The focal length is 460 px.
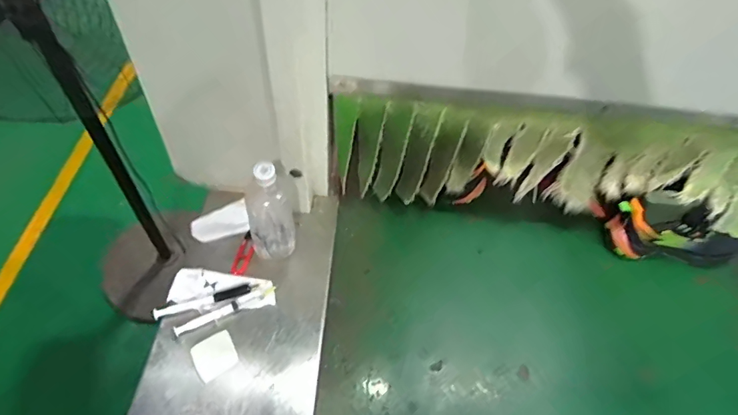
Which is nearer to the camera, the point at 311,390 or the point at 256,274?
the point at 311,390

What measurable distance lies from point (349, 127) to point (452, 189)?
217 mm

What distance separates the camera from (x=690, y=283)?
2.564ft

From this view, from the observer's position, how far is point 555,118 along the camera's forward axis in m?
0.676

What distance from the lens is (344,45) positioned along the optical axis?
0.586 metres

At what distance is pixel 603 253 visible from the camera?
2.685ft

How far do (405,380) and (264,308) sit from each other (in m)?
0.234

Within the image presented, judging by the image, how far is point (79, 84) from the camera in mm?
943

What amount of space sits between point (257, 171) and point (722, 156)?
70.7 cm

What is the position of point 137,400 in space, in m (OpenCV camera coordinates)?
(-0.299, 0.250, 0.591)

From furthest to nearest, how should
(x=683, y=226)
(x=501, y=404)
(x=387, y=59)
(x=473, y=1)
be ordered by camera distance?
(x=683, y=226), (x=501, y=404), (x=387, y=59), (x=473, y=1)

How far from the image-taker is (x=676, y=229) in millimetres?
763

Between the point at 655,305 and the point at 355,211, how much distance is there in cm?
53.3

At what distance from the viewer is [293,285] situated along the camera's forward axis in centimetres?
71.9

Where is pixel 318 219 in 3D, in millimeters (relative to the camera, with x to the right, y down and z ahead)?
(-88, 21, 793)

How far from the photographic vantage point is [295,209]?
30.74 inches

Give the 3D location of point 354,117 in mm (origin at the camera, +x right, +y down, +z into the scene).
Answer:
(-22, -137, 698)

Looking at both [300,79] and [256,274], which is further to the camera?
[256,274]

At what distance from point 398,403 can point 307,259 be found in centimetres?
26.1

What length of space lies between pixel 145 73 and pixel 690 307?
3.061 ft

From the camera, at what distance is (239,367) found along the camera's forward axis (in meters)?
0.631

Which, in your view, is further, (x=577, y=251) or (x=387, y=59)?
(x=577, y=251)

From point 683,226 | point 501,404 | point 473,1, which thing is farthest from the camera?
point 683,226
